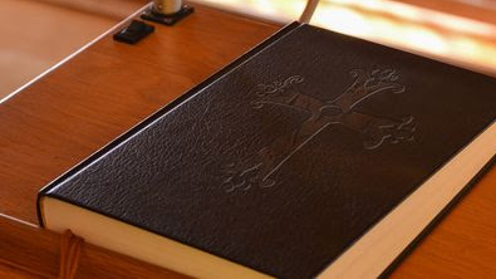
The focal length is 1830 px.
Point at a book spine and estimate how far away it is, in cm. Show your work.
Pixel: (157, 114)
Edge pixels: (37, 200), (295, 21)
Span in the image = √((295 - 37)² + (200 - 21)²) = 314 px
True span ≈ 24.7 cm
Distance from the camera = focal length · true span / span in the image = 1830 · 24.7 / 314 = 144.0 cm
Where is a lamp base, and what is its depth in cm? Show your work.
Pixel: (167, 18)
Edge pixels: (141, 16), (192, 11)
Span in the image = √((192 - 141)² + (16 - 11)²) = 51 px
True span ≈ 5.1 cm
Distance from the camera = focal length · true span / span in the image = 1830 · 5.1 / 51 = 183.0 cm
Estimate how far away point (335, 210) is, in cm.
142.6
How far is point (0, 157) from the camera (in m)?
1.558
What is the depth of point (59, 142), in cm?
158.6
